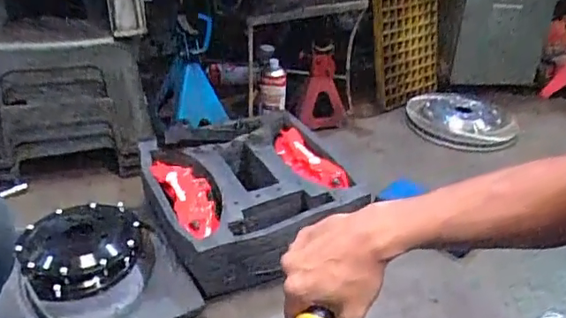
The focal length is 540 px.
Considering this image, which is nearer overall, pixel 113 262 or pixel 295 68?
pixel 113 262

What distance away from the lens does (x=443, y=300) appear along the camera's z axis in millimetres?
1107

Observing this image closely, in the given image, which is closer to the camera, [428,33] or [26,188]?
[26,188]

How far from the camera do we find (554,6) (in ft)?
7.464

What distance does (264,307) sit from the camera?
110.1 centimetres

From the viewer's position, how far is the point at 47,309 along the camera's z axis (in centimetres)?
102.6

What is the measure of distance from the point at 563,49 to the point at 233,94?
149.0 cm

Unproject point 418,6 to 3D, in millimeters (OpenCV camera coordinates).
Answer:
(489, -547, 1948)

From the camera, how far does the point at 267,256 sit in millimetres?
1093

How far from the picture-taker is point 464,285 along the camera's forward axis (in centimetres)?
113.8

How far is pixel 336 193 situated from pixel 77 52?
0.669m

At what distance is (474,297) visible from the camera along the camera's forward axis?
112.9cm

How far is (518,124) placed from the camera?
5.950 feet

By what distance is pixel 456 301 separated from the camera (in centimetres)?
110.8

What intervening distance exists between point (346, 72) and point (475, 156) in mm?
498

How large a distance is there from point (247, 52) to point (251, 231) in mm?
937

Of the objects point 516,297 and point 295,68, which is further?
point 295,68

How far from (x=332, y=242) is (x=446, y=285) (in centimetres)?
71.2

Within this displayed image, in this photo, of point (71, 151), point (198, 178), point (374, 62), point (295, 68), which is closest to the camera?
point (198, 178)

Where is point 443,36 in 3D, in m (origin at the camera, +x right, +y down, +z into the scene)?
(0.612, -0.465, 2.060)

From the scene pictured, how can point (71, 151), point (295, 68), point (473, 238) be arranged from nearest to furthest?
point (473, 238) < point (71, 151) < point (295, 68)

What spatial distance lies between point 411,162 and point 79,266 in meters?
1.010

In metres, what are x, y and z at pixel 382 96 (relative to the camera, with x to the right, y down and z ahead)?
(0.352, -0.219, 1.905)
